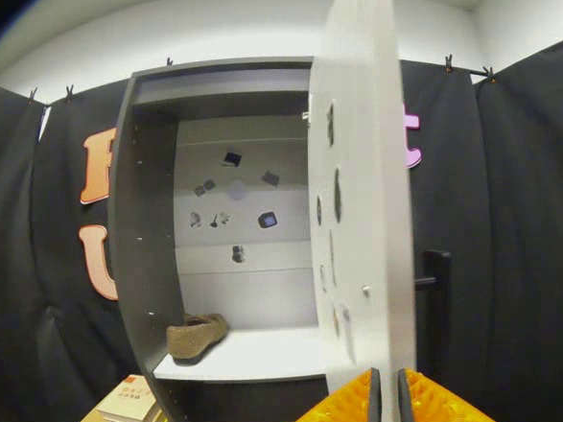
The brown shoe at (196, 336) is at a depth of 53.8 centimeters.
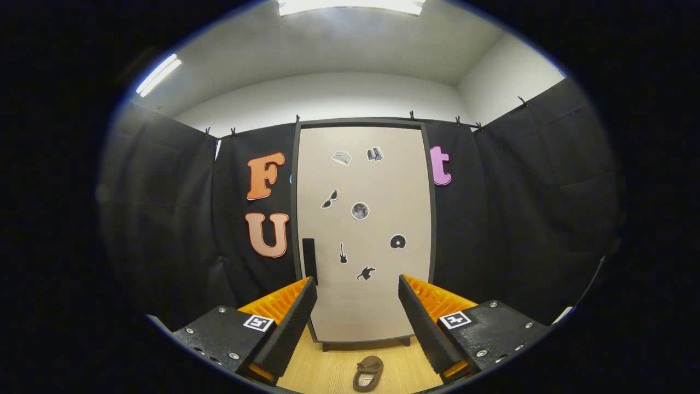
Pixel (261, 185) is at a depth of 94.8 centimeters.
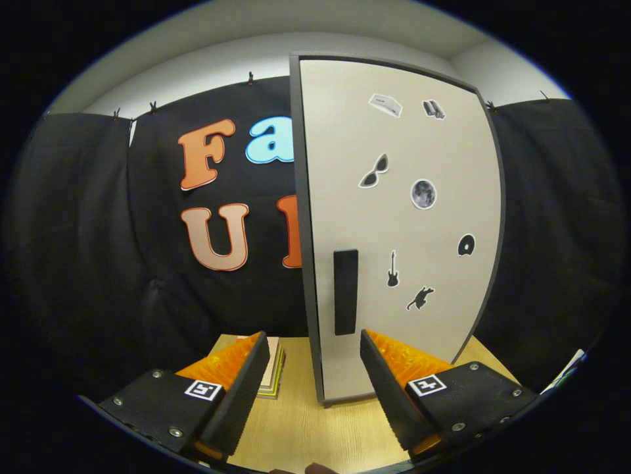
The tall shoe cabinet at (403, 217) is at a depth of 27.5 centimeters.
